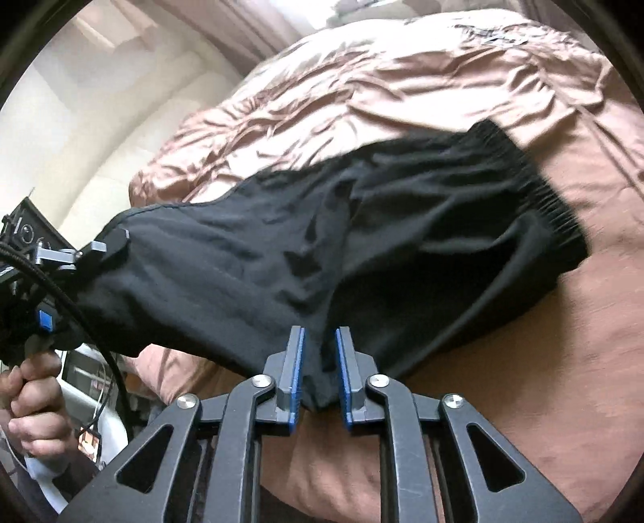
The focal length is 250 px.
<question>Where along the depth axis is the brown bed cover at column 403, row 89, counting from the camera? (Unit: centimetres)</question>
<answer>28 centimetres.</answer>
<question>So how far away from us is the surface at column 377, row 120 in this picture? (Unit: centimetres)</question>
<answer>28 centimetres.</answer>
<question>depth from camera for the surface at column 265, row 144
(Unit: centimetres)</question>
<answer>44 centimetres.</answer>
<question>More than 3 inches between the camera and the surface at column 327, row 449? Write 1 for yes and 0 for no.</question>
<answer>1</answer>
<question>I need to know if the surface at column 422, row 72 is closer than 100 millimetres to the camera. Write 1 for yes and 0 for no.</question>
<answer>0</answer>
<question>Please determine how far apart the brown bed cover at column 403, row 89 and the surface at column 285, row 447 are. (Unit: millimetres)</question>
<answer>454 millimetres.</answer>
